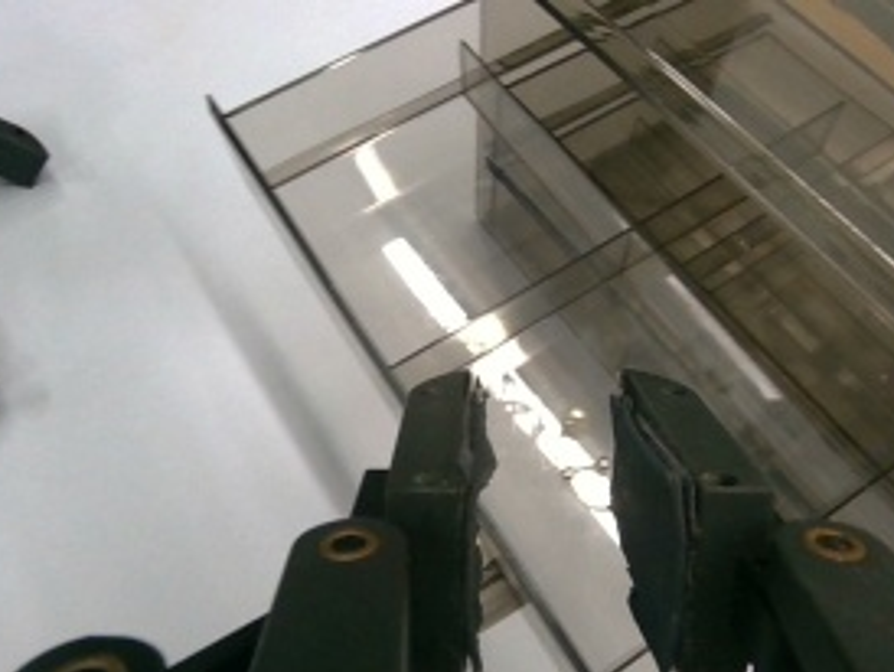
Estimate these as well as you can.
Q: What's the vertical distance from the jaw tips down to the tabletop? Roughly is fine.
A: 4 inches
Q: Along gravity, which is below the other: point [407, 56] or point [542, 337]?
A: point [542, 337]
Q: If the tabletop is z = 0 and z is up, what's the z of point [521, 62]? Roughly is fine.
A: 3 inches
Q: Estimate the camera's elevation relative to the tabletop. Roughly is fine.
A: 8 inches
